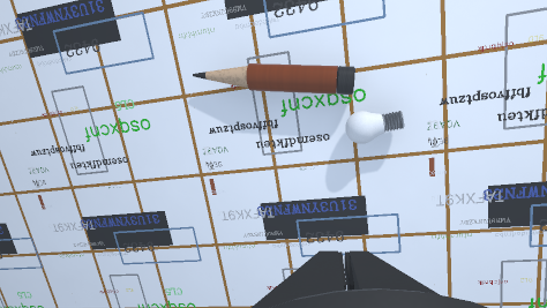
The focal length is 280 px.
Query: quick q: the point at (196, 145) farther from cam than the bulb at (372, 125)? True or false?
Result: True.
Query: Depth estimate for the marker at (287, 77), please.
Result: I'd say 17.5 centimeters.
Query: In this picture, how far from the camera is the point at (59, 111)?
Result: Roughly 24.5 centimeters.
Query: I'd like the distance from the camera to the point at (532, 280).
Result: 17.0 centimeters, roughly.
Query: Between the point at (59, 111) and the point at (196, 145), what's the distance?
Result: 11.5 centimeters
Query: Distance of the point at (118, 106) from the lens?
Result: Close to 23.1 centimeters.
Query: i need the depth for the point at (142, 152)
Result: The depth is 23.3 centimeters.
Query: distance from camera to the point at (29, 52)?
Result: The camera is 24.2 centimeters from the point at (29, 52).
